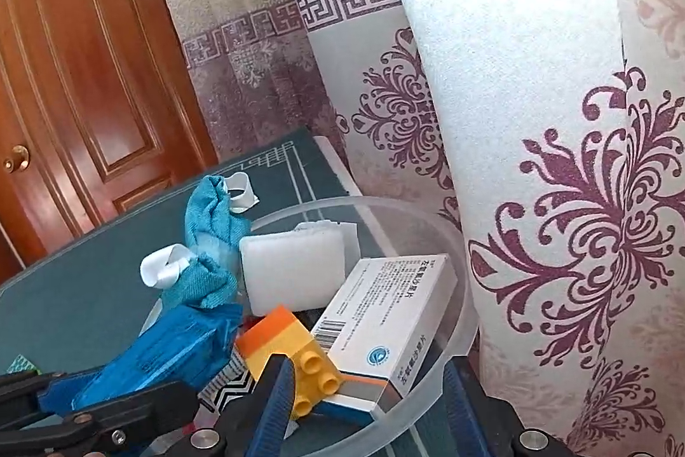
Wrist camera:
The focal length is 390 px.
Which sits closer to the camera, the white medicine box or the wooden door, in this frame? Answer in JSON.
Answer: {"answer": "white medicine box"}
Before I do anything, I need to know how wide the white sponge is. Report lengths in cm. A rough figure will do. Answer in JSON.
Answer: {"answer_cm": 6}
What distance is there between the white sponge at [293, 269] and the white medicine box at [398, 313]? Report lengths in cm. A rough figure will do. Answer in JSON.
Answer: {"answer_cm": 7}
